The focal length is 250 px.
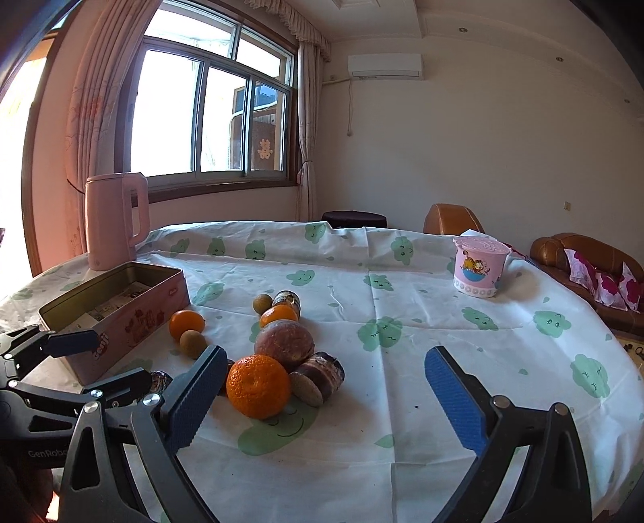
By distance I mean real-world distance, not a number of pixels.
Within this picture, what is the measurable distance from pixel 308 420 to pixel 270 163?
94.52 inches

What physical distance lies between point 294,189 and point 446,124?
171.9 centimetres

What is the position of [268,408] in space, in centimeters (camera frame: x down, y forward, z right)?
(8.6, 14.3, -3.7)

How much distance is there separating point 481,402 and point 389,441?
102mm

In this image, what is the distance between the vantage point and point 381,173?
235.0 centimetres

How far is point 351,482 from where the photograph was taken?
0.109 m

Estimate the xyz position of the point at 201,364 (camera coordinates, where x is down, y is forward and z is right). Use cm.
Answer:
(3.6, 8.8, -5.1)

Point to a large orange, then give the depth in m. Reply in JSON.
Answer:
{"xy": [258, 385], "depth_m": 0.145}

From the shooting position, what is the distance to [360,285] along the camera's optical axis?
14.83 inches

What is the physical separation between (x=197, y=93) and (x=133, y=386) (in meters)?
1.841

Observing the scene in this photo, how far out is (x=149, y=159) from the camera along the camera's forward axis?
1050 mm

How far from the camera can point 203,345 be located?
210mm

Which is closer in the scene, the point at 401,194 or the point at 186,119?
the point at 186,119

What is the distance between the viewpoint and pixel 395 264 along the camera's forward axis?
17.64 inches

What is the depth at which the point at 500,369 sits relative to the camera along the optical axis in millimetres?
194

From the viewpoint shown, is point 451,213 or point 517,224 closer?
point 451,213

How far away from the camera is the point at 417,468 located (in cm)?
11.4

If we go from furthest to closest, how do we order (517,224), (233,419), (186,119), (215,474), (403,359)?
(517,224), (186,119), (403,359), (233,419), (215,474)
